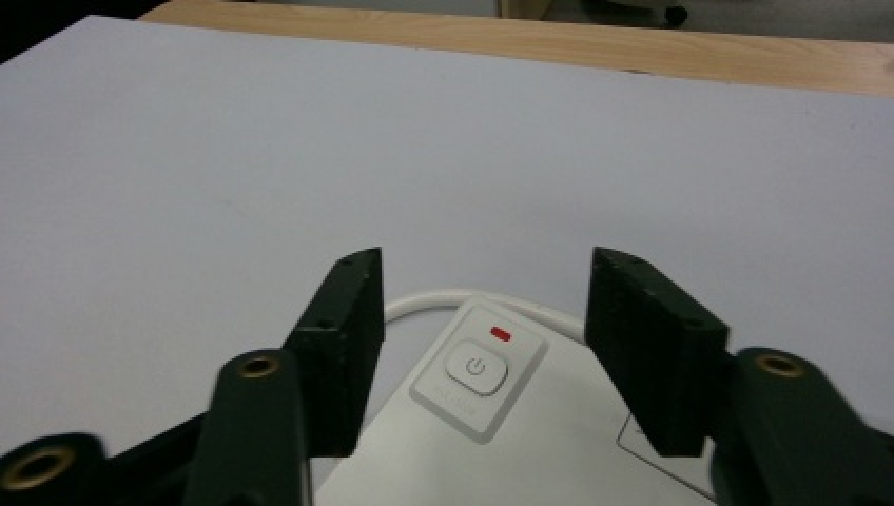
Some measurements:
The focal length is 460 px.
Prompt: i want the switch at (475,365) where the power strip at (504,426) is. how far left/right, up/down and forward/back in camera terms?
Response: 0.3 inches right / 0.6 inches down / 0.4 inches back

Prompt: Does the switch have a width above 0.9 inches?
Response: no

